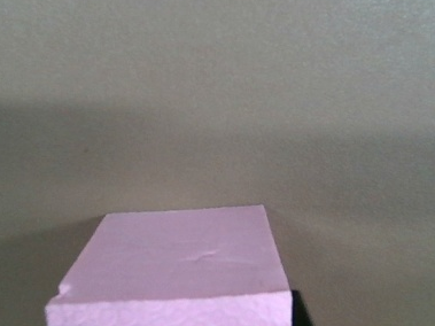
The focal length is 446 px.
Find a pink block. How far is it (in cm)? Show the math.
Location: (176, 287)
Edges: (46, 312), (291, 312)
Apparent size = 291 - 46 = 245 px
True size ≈ 6.1 cm
Depth = focal length × true size / apparent size = 446 × 6.1 / 245 = 11.1 cm
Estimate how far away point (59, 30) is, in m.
0.159
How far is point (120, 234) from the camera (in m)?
0.151
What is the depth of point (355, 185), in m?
0.171
